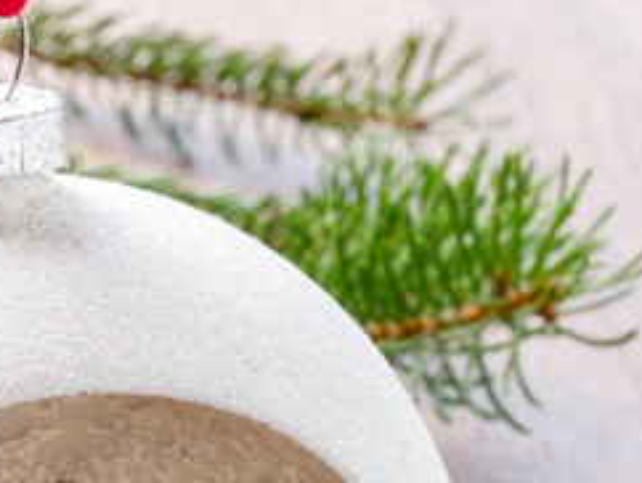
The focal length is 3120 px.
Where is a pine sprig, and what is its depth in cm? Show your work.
Position in the image: (444, 264)
Endpoints: (104, 173), (630, 333)
Apparent size = sqrt((630 - 104)^2 + (333 - 173)^2) = 550 px
True size ≈ 7.5 cm
Distance = focal length * true size / apparent size = 3120 * 7.5 / 550 = 42.5 cm
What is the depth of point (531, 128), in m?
0.569
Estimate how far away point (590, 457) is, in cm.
47.1
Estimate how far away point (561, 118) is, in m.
0.574
